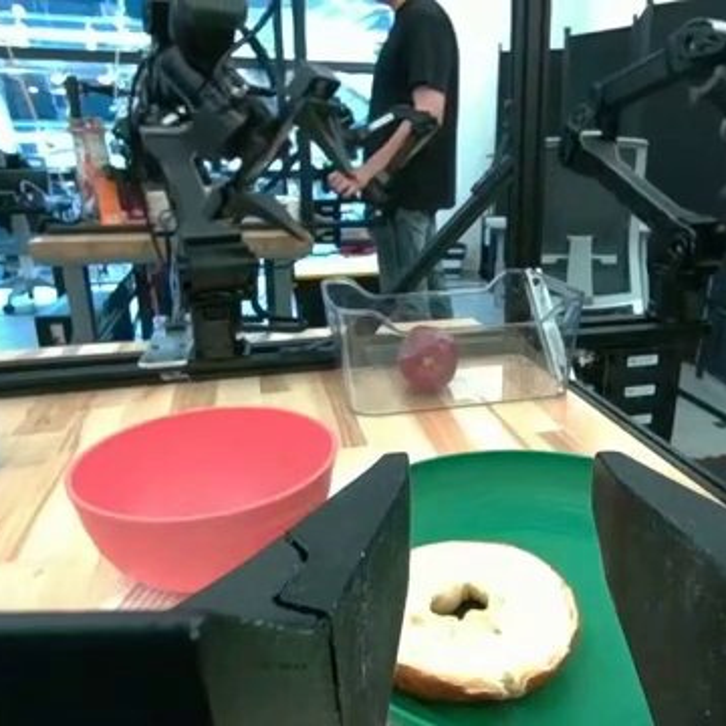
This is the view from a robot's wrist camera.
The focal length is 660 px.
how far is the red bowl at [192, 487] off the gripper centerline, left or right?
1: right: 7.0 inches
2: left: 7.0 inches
2
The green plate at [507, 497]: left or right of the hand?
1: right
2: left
1
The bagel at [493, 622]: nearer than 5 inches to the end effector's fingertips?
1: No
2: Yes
1
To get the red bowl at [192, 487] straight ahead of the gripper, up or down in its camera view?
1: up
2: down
2
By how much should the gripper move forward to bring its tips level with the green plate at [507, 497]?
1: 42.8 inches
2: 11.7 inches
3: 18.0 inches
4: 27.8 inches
2
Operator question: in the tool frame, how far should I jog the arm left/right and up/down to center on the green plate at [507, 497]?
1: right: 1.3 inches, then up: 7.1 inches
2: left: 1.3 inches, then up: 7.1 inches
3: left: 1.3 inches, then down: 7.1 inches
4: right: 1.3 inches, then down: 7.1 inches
4
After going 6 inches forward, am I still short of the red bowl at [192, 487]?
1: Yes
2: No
1
